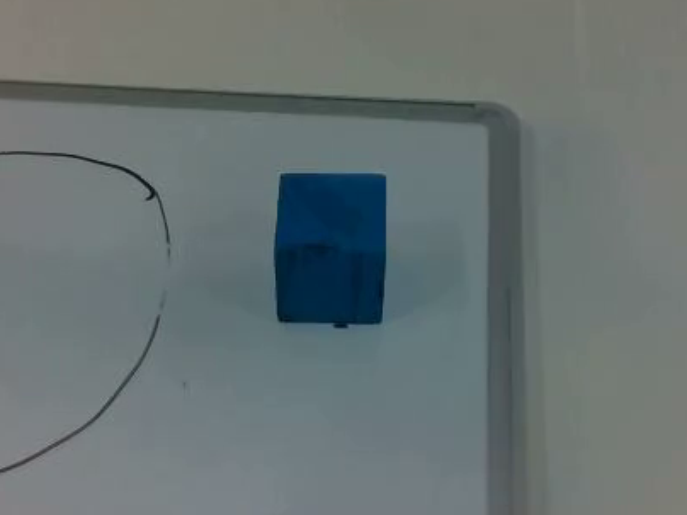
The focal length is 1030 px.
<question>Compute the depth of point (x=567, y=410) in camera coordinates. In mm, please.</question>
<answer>around 450mm</answer>
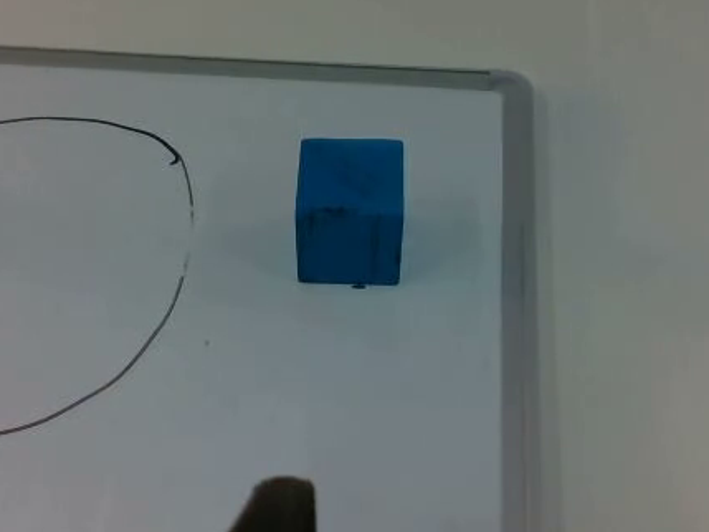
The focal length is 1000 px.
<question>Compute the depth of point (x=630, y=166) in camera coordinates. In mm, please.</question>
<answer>around 540mm</answer>
